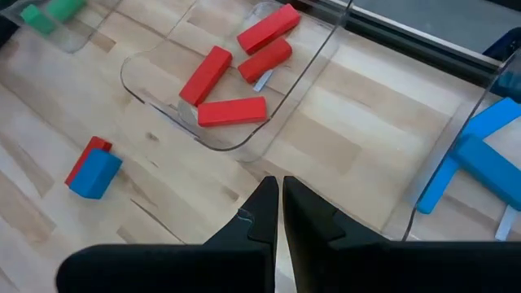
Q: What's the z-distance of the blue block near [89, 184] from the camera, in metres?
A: I'd say 0.337 metres.
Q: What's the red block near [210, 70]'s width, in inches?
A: 1.3 inches
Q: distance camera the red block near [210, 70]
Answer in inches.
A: Depth: 14.5 inches.
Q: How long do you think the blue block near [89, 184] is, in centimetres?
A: 6.3 centimetres end to end.
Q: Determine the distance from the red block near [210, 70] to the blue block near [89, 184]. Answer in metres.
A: Best guess: 0.217 metres.
